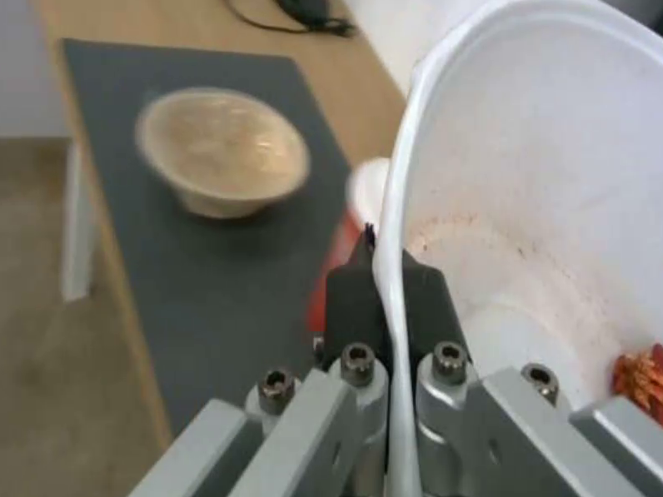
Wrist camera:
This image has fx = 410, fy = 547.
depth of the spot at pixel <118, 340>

Around 45.1 inches

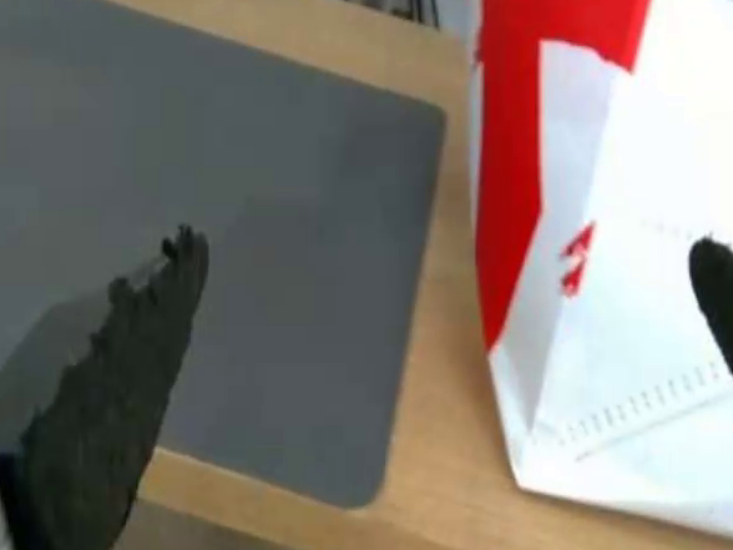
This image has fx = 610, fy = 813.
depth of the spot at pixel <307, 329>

Around 11.7 inches

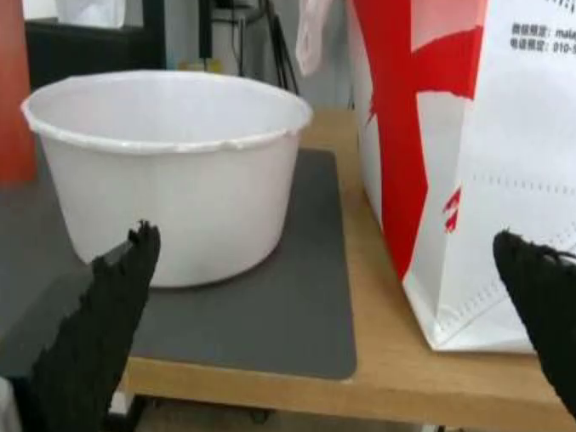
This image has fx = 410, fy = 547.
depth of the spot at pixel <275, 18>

Around 99.3 inches

